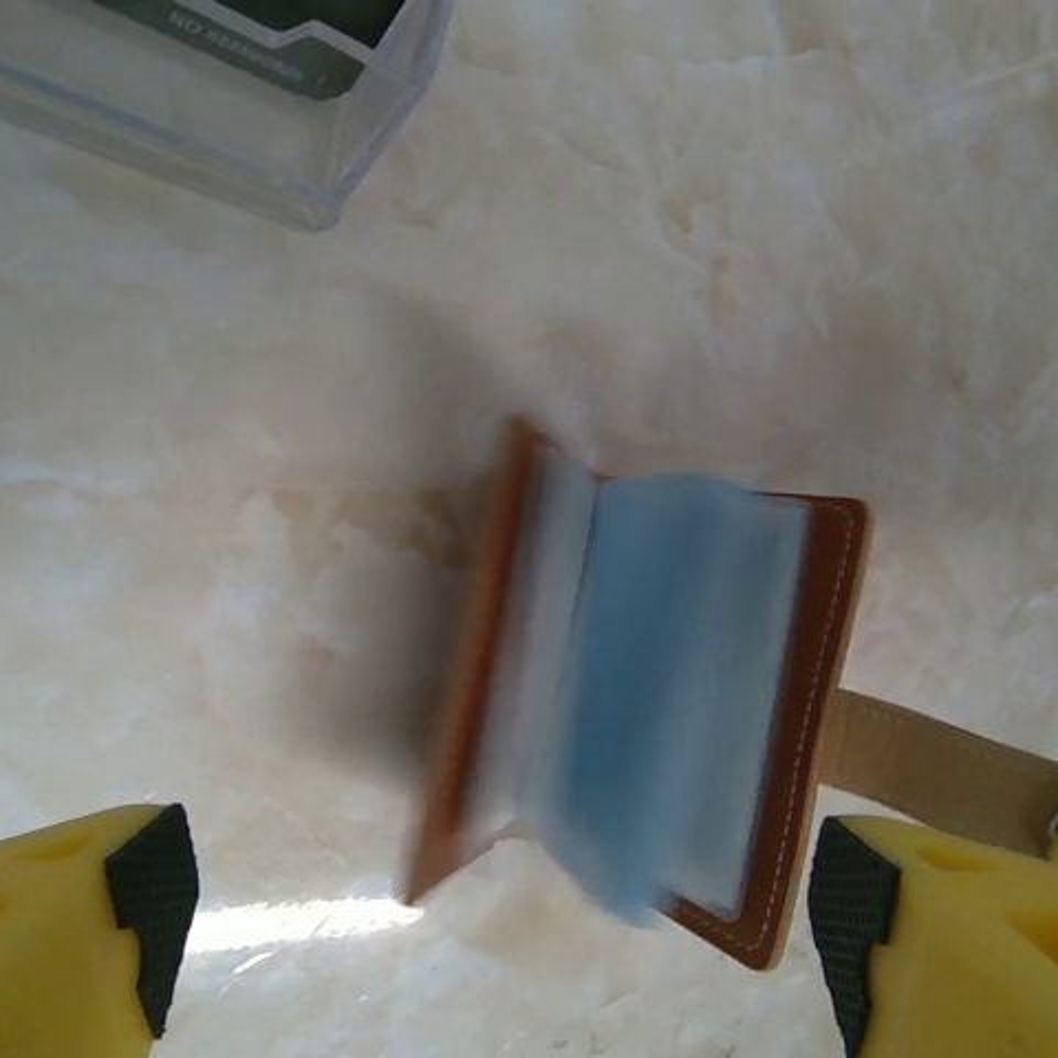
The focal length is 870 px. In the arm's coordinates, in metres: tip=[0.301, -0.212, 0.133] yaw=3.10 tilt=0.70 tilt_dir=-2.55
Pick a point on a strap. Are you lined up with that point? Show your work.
Strap: at (964, 783)
Spot straight below the gripper: (202, 660)
Gap right in the image: about 0.118 m
Gap up in the image: about -0.018 m
Image right, in the arm's axes = (cos(yaw), sin(yaw)) = (cos(3.10), sin(3.10)) = (-0.999, 0.042)
Image up, in the arm's axes = (-sin(yaw), cos(yaw)) = (-0.042, -0.999)
Move = gap right * image right + gap up * image up = 0.118 * (-0.999, 0.042) + (-0.018) * (-0.042, -0.999) = (-0.117, 0.023) m
Goal = tip + move = (0.301, -0.212) + (-0.117, 0.023) = (0.184, -0.189) m
Length of the move = sqrt((-0.117)^2 + 0.023^2) = 0.119 m
Lined up (within 0.02 m)? 0.119 >= 0.02, so no
